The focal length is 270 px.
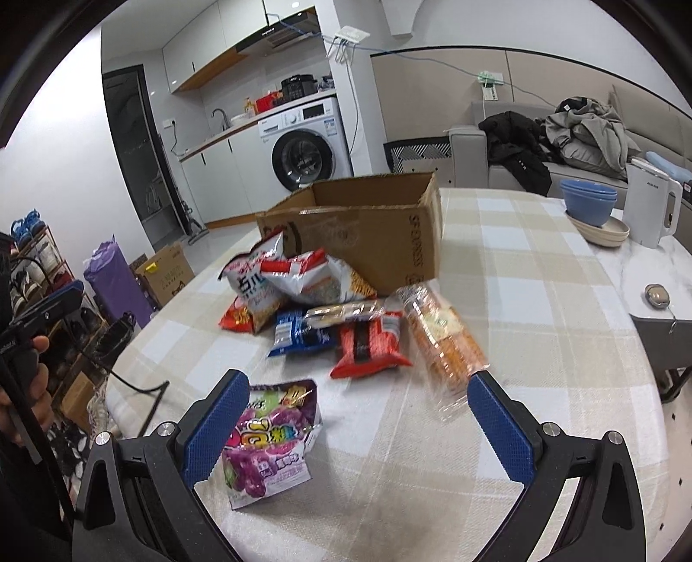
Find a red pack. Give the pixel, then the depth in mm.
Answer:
[367,346], 198 mm

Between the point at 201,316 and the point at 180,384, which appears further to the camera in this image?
the point at 201,316

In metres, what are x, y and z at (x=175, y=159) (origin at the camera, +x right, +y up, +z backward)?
(-1.951, 1.514, -2.050)

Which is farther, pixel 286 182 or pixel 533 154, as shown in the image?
pixel 286 182

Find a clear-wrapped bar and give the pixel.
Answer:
[346,311]

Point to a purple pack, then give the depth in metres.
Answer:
[268,436], 0.152 metres

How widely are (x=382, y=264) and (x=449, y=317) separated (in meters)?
0.09

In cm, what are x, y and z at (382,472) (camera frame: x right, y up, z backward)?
(1.6, -11.1, -14.6)

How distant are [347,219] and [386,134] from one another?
2070mm

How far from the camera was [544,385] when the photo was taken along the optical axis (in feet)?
0.53

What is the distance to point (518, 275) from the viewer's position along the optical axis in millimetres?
269

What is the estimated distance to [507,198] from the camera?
466 mm

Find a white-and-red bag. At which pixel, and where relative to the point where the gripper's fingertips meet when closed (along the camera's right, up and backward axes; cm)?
(255, 285), offset (-10.2, 5.1, -11.8)

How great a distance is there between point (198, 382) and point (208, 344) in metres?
0.06

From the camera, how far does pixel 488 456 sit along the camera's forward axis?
137 mm

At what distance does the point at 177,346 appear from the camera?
29.7 centimetres

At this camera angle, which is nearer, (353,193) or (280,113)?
(353,193)

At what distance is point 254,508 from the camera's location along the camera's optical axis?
0.13 m

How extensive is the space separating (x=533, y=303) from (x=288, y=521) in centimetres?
28.6

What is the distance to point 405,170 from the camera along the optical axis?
1.98 metres

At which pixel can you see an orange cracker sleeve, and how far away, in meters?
[445, 341], 0.189 meters

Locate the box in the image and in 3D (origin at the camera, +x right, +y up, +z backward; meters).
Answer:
(372, 233), at (0.013, 0.060, -0.235)

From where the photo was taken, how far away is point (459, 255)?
32.3 cm
